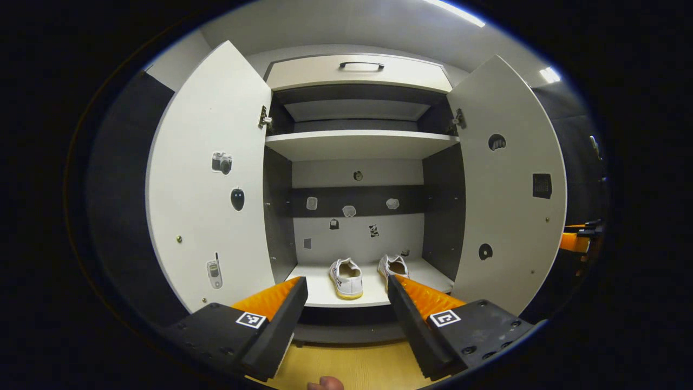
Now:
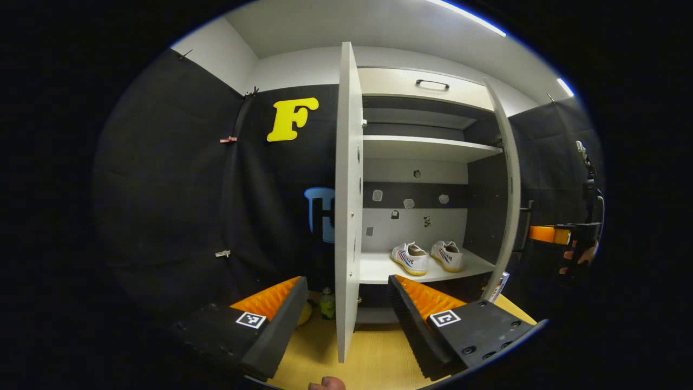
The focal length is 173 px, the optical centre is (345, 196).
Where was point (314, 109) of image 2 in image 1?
hidden
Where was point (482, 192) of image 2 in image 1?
[439, 193]
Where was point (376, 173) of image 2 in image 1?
[308, 178]
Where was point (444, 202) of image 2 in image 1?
[393, 208]
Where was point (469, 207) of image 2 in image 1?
[426, 211]
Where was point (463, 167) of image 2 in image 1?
[417, 165]
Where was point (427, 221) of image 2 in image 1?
[374, 231]
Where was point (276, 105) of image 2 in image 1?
hidden
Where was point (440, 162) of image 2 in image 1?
[386, 160]
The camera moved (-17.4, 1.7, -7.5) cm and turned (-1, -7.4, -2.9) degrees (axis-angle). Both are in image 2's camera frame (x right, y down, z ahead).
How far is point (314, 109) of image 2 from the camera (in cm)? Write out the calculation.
Match in image 1: hidden, so can't triangulate
Depth: about 90.6 cm
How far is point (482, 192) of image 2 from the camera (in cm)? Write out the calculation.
Match in image 1: (439, 193)
Lens distortion: too large to triangulate
Depth: about 52.8 cm
